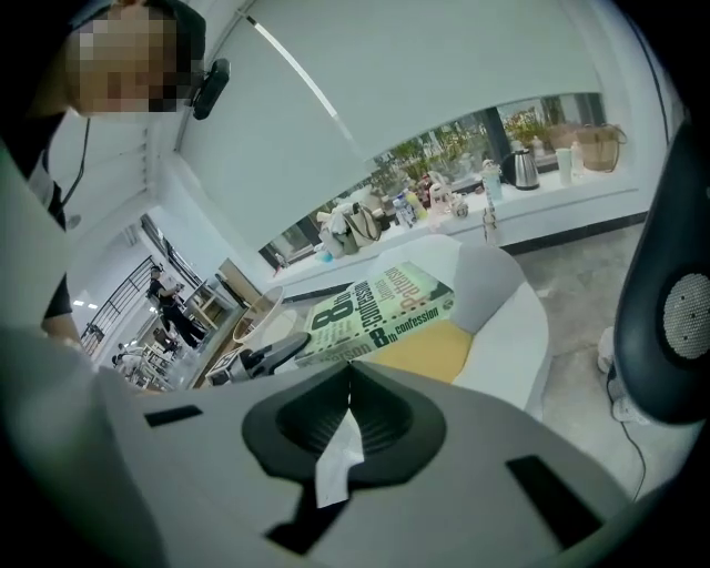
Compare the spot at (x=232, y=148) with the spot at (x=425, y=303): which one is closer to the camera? The closer one is the spot at (x=425, y=303).
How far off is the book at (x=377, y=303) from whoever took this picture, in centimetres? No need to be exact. I'd estimate 29 cm.
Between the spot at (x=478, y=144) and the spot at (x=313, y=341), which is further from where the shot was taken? The spot at (x=478, y=144), I'd say.
